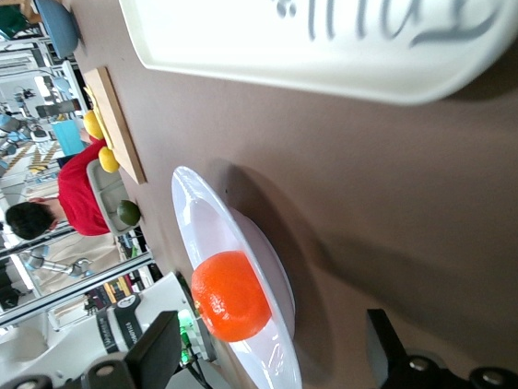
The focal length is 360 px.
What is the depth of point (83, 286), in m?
1.419
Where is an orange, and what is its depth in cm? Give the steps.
Location: (228, 295)
Opposite edges: (209, 257), (248, 338)
Span in pixels = √((248 − 209)² + (338 − 257)²) = 90 px
Actual span ≈ 6.8 cm
Depth = focal length × actual span / span in pixels = 360 × 6.8 / 90 = 27.2 cm
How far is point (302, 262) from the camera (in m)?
0.242
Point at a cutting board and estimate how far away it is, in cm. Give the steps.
Location: (97, 78)
Opposite edges: (94, 69), (136, 183)
Span in pixels = √((136 − 94)² + (183 − 69)²) = 121 px
Actual span ≈ 24.2 cm
Depth = focal length × actual span / span in pixels = 360 × 24.2 / 121 = 72.0 cm
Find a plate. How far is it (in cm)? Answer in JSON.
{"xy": [209, 228], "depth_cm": 34.4}
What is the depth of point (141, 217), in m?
1.122
